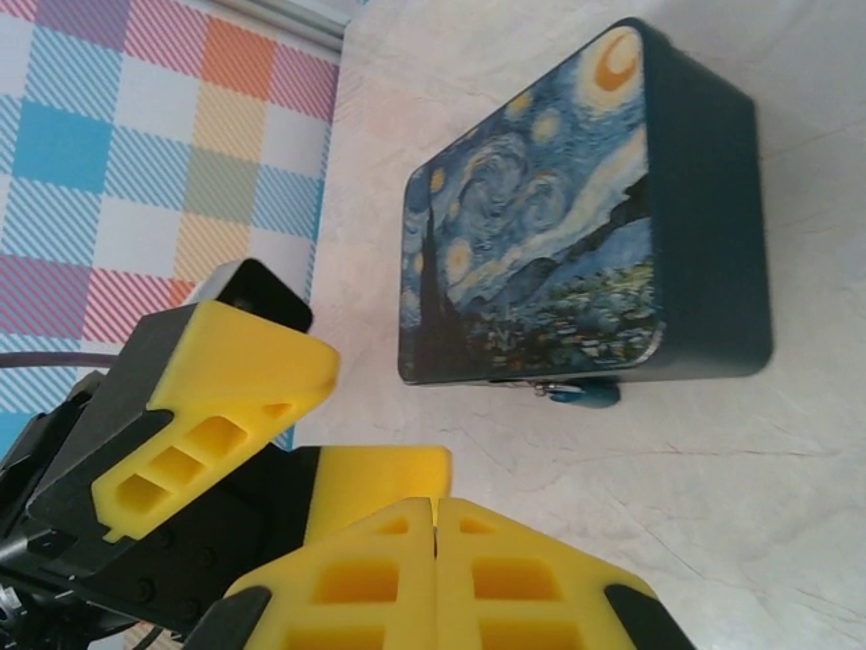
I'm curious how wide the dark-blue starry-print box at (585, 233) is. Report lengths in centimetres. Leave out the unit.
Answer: 12.9
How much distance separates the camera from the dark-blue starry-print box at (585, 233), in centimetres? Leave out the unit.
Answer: 19.7
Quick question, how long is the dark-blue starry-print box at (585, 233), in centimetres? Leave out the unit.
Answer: 18.4
